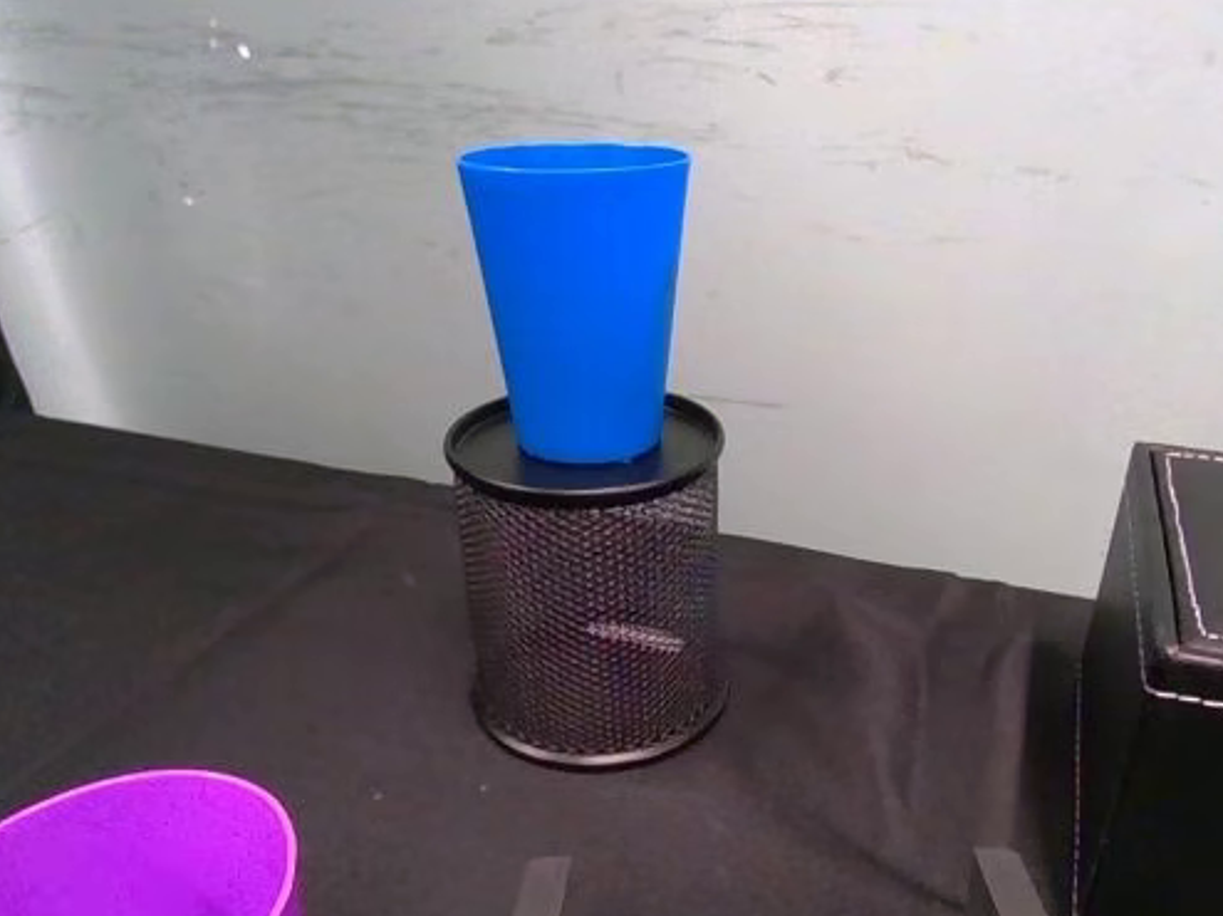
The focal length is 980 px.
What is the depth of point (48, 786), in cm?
29.9
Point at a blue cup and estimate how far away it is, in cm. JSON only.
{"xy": [573, 221], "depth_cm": 24.2}
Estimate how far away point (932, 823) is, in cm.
29.0
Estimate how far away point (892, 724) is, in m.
0.332
